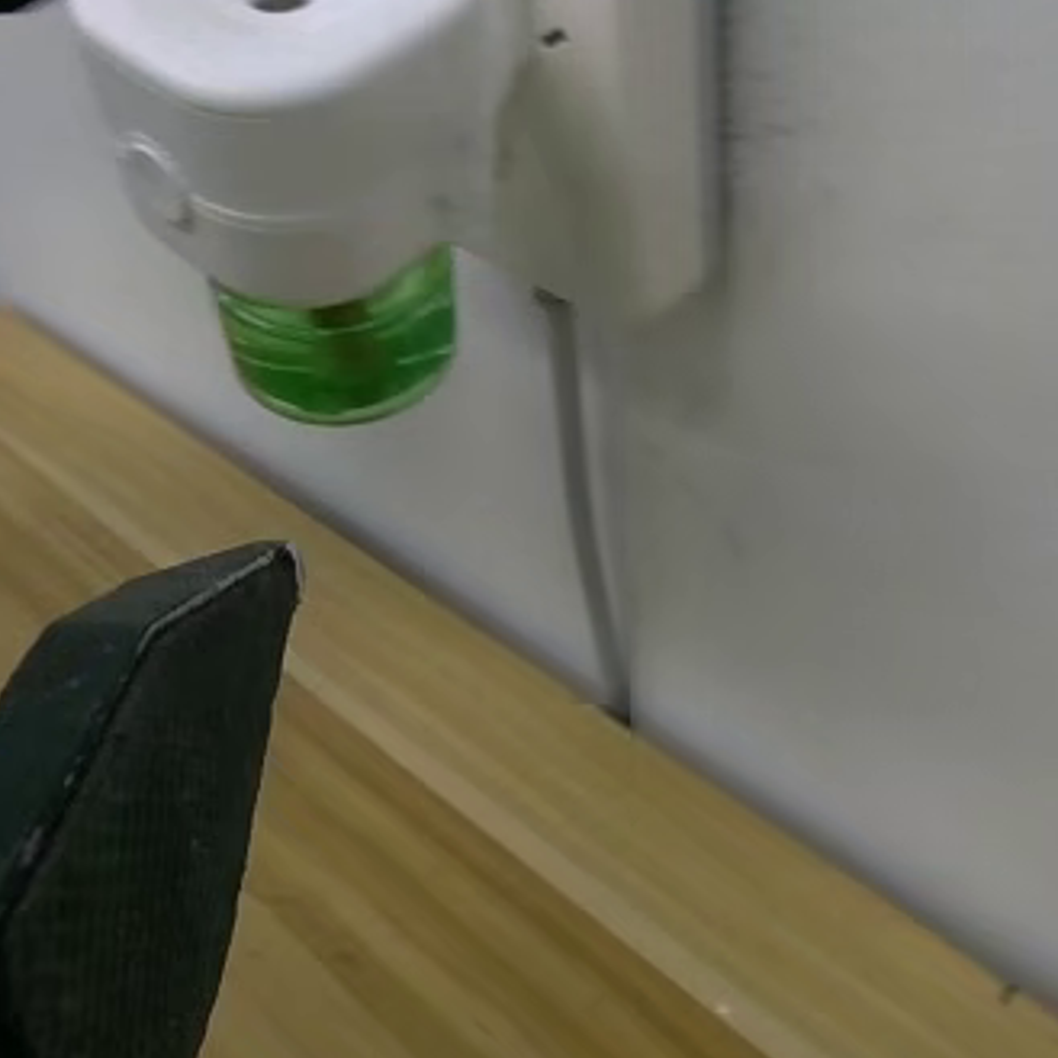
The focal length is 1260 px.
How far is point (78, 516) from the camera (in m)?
0.516
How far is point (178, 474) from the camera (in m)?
0.528
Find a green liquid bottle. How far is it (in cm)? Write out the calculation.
Location: (348, 364)
Edge pixels: (235, 365), (453, 327)
Apparent size = √((453 − 235)² + (365 − 327)²) = 221 px
Physical size ≈ 4.0 cm
Depth = focal length × physical size / apparent size = 1260 × 4.0 / 221 = 22.8 cm
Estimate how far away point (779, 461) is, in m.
0.300
